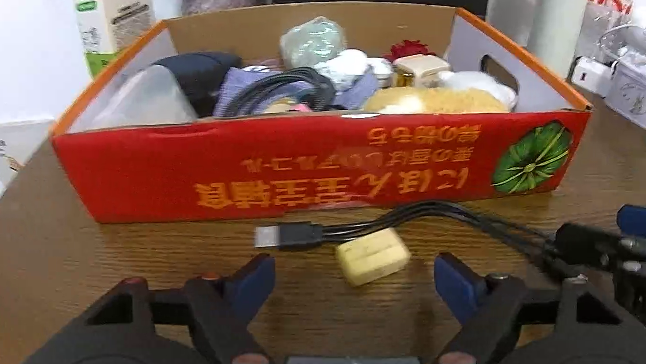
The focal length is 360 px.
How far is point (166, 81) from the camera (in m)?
0.20
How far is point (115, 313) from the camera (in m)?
0.08
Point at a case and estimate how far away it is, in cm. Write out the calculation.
Position in the image: (373, 256)
Opposite edges: (340, 269), (405, 245)
Size in the image = sqrt((405 - 340)^2 + (269 - 245)^2) = 69 px
Physical size ≈ 3.4 cm
Distance from the camera = focal length * physical size / size in the image = 360 * 3.4 / 69 = 17.7 cm
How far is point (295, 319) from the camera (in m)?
0.15
